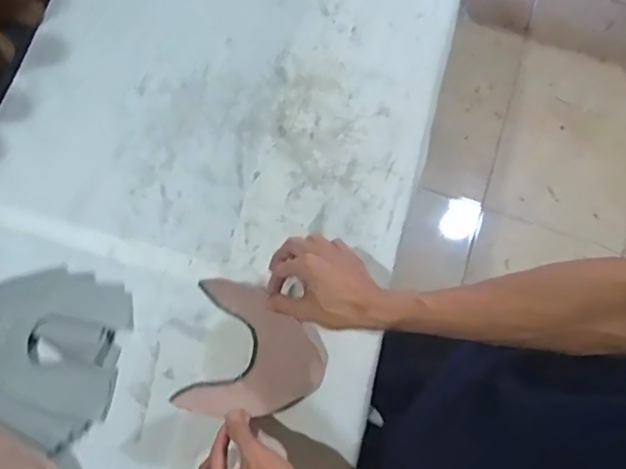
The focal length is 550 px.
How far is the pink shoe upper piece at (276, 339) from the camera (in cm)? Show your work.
Endpoints: (170, 401), (325, 349)
Actual size ≈ 19.4 cm
Size in pixels = √((325 - 170)² + (401 - 349)²) = 163 px
Distance from the camera = focal length × actual size / size in pixels = 550 × 19.4 / 163 = 65.5 cm
